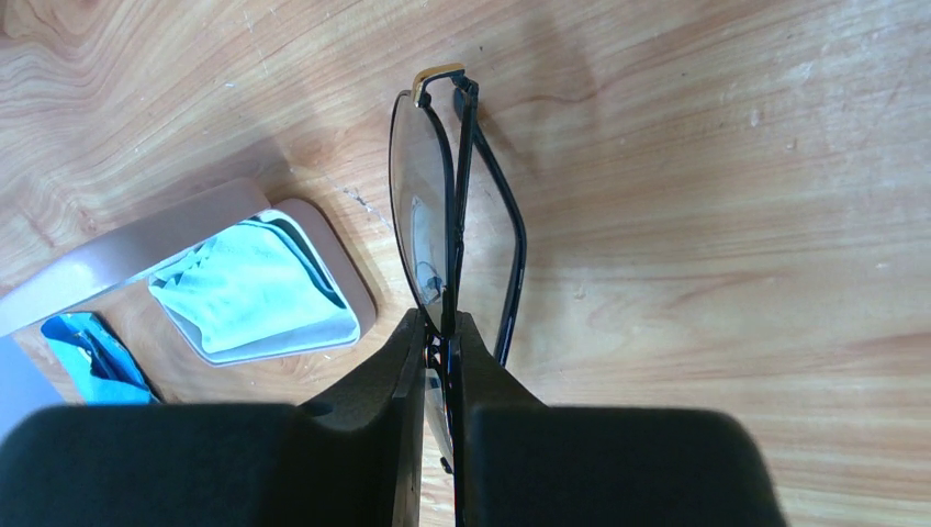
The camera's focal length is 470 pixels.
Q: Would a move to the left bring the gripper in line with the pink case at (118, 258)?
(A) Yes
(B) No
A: (A) Yes
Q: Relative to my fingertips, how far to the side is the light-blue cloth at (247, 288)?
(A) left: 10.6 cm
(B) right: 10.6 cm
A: (A) left: 10.6 cm
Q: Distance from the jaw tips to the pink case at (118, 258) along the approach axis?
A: 0.7 cm
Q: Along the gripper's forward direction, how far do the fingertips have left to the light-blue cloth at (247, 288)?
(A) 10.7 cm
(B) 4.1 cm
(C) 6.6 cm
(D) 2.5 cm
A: (C) 6.6 cm
